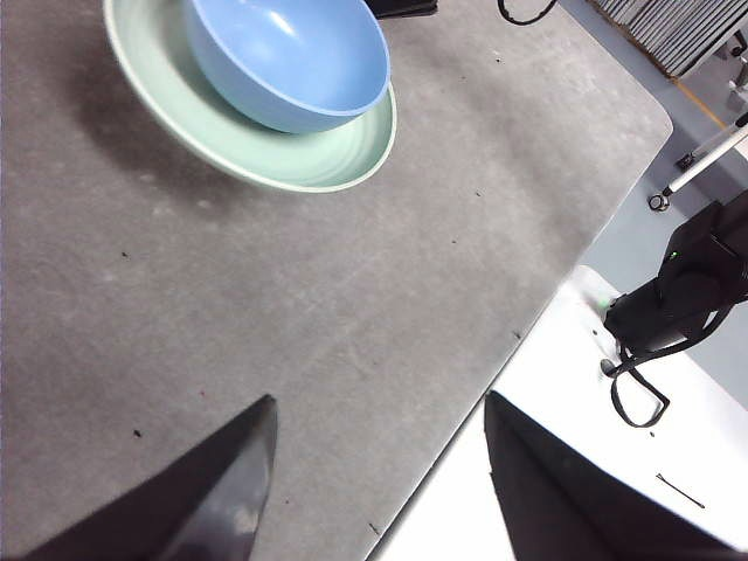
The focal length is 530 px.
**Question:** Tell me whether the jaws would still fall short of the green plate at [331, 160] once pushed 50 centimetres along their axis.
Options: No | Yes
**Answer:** No

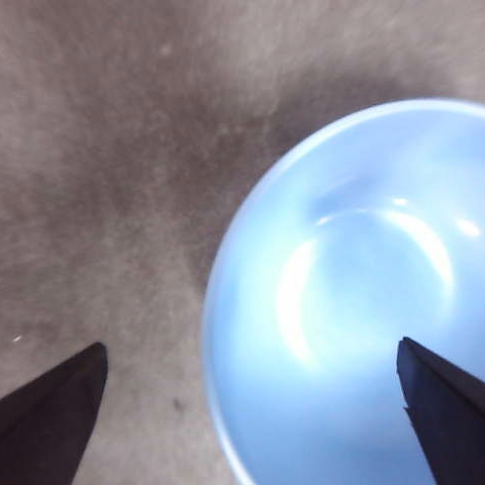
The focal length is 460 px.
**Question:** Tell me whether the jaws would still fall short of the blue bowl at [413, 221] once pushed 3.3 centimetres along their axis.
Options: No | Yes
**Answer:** Yes

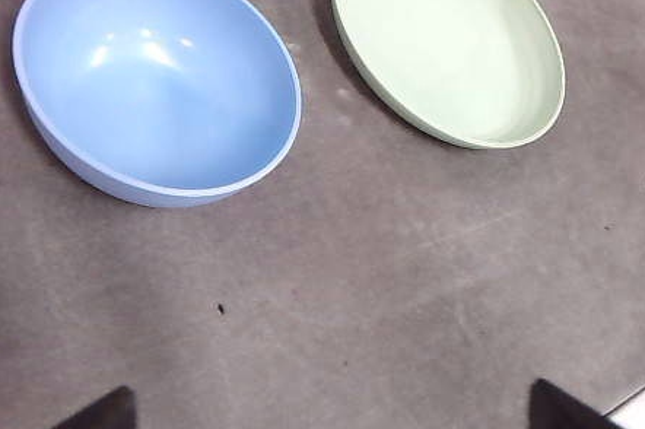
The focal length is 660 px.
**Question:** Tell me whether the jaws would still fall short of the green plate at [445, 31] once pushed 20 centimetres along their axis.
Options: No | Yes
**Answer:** Yes

